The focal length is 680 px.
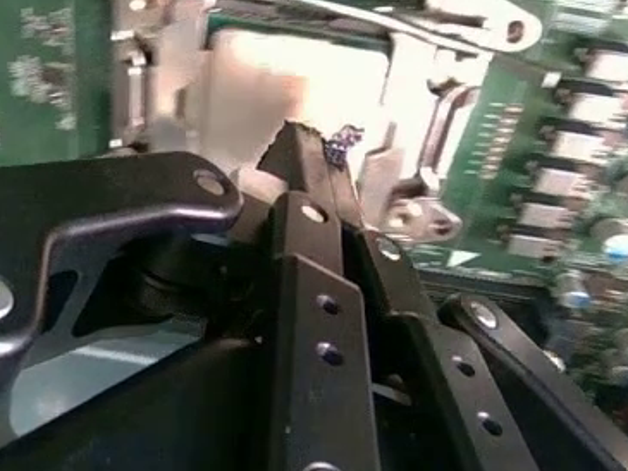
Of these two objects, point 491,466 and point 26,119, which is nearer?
point 491,466

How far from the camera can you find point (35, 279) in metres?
0.07

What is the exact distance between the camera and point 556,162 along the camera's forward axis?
0.561 ft

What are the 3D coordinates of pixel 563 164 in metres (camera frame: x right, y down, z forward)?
(0.060, -0.018, 0.171)

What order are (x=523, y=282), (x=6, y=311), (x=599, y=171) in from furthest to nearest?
(x=523, y=282), (x=599, y=171), (x=6, y=311)

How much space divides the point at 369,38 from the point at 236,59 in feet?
0.10

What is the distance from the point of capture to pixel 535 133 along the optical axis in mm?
171

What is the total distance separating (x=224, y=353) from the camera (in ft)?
0.28

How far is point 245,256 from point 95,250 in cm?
2.7

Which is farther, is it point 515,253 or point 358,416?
point 515,253

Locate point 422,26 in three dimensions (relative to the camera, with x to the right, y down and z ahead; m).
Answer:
(0.023, -0.046, 0.149)

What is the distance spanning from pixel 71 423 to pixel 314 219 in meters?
0.06

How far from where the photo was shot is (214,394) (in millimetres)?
78

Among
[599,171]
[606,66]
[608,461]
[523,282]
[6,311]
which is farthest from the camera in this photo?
[523,282]

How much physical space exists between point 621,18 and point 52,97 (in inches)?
5.30

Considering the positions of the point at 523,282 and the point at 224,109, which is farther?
the point at 523,282

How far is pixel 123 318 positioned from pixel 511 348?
0.06 metres

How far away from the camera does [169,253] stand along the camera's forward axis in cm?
10.5

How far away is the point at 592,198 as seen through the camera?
183 mm

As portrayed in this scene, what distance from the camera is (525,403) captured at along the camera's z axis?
0.11m

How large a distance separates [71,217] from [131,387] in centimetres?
2.5

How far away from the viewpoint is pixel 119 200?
0.10m

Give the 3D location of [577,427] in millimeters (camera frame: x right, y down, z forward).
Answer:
(38, 28, 103)
